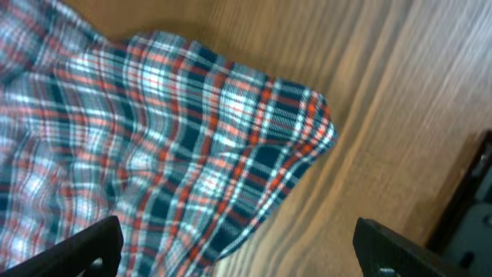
(1) Determine if the end effector, advanced 18 cm along its pointing direction, would still be short of the plaid cloth at [156, 135].
Solution: no
